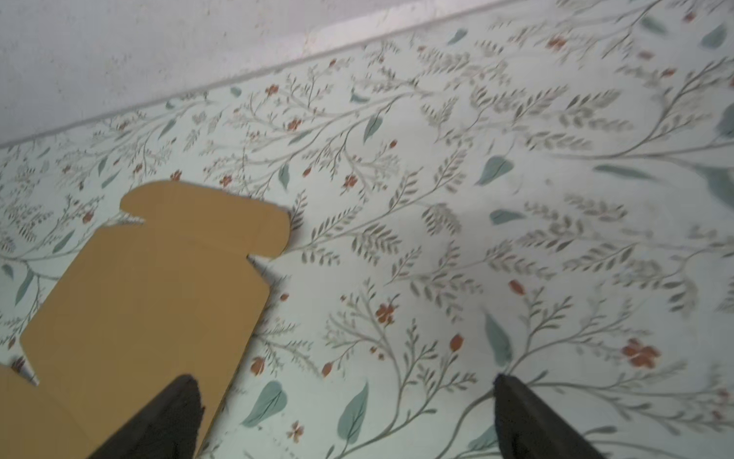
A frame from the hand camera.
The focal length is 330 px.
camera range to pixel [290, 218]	29 centimeters
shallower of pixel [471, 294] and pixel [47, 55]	pixel [471, 294]
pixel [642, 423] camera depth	18 centimeters
